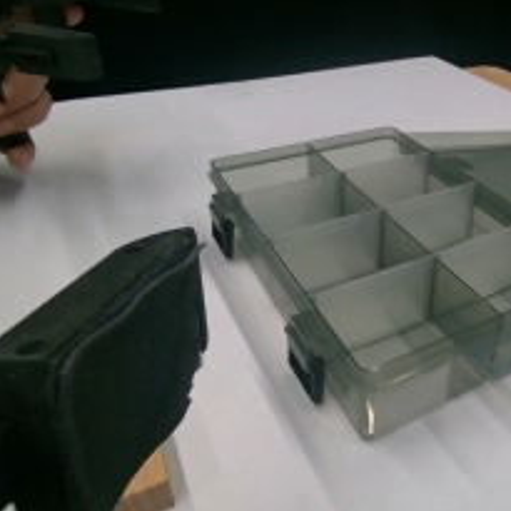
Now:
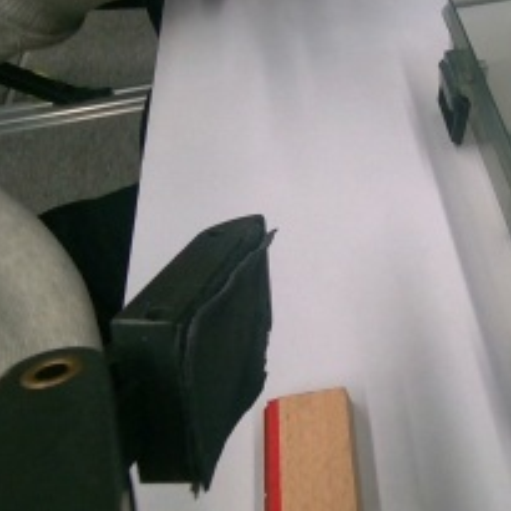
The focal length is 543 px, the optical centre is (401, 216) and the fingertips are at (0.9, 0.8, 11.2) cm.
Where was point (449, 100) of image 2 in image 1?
[219, 226]
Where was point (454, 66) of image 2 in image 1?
[219, 202]
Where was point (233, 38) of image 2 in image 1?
[29, 218]
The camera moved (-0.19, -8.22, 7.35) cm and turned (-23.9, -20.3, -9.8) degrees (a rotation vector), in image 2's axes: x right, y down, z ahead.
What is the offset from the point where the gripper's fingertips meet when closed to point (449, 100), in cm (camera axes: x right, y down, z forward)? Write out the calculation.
In image 1: (219, 226)
Lens distortion: small
Corrected for the turn = (219, 226) rotated by (23.9, 20.3, 9.8) degrees = (434, -25)
Shift in y = -25 − 100 = -125 px
Pixels from centre = -25 − 216 = -241 px
Depth = (focal length × move down − pixels from centre × move ahead) ÷ shift = (543 × (-8.22) − (-241) × 7.35) ÷ (-125) = (-4463.46 − (-1771.35)) ÷ (-125) = -2692.11 ÷ (-125) = 21.5 cm
Right of the camera = (x − centre x) × depth ÷ focal length = (449 − 401) × 21.5 ÷ 543 = 1.9 cm
Down from the camera = (y − centre y) × depth ÷ focal length = (100 − 216) × 21.5 ÷ 543 = -4.6 cm
Offset = (right, down, depth) − fingertips = (1.9, -4.6, 21.5) − (0.9, 0.8, 11.2) = (1.0, -5.4, 10.3) cm
Would closing now pinch that exact spot? no
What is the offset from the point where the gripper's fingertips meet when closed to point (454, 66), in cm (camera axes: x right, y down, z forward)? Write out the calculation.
In image 1: (219, 202)
Lens distortion: small
Corrected for the turn = (219, 202) rotated by (23.9, 20.3, 9.8) degrees = (437, -52)
Shift in y = -52 − 66 = -118 px
Pixels from centre = -52 − 216 = -268 px
Depth = (focal length × move down − pixels from centre × move ahead) ÷ shift = (543 × (-8.22) − (-268) × 7.35) ÷ (-118) = (-4463.46 − (-1969.8)) ÷ (-118) = -2493.66 ÷ (-118) = 21.1 cm
Right of the camera = (x − centre x) × depth ÷ focal length = (454 − 401) × 21.1 ÷ 543 = 2.1 cm
Down from the camera = (y − centre y) × depth ÷ focal length = (66 − 216) × 21.1 ÷ 543 = -5.8 cm
Offset = (right, down, depth) − fingertips = (2.1, -5.8, 21.1) − (0.9, 0.8, 11.2) = (1.2, -6.6, 9.9) cm
Would closing now pinch that exact spot? no
